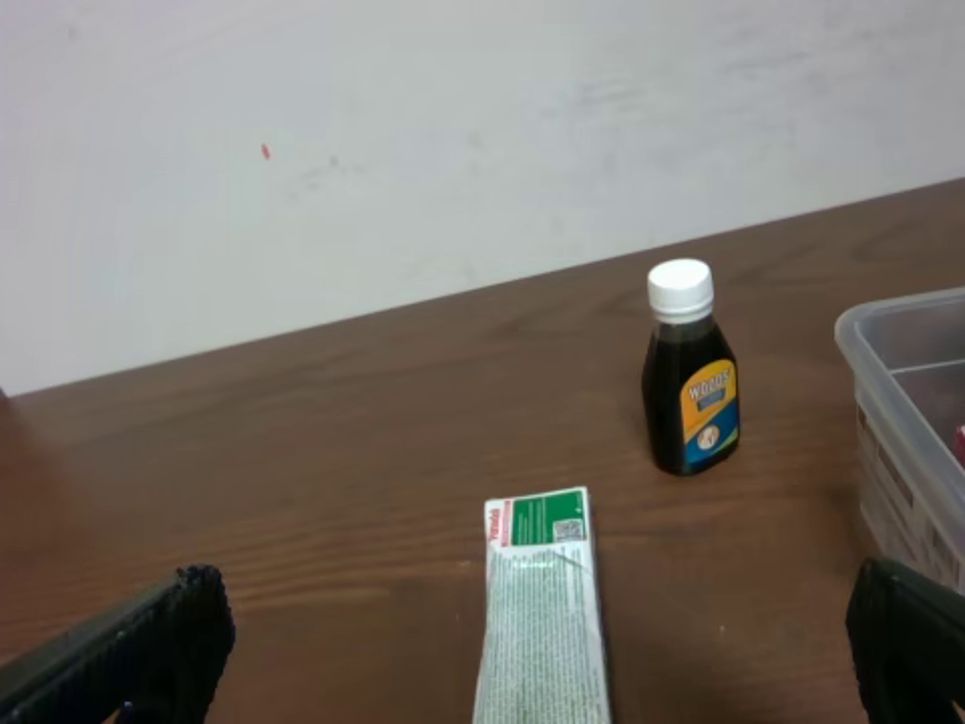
**How far should the hand move laterally to line up with the container near column 945, row 350? No need to be exact. Tell me briefly.**
Something like 18 cm to the right.

**how far is the container near column 945, row 350 in front of gripper along the direction its pointing
No need to be exact. Answer in a sentence.**
I'd say 18 cm.

**Is the small dark bottle rightward of where the gripper currently is? Write 1 for yes and 0 for no.**
1

**how much further forward from the gripper tips to the small dark bottle
No need to be exact. Tell me briefly.**
Looks like 21 cm.

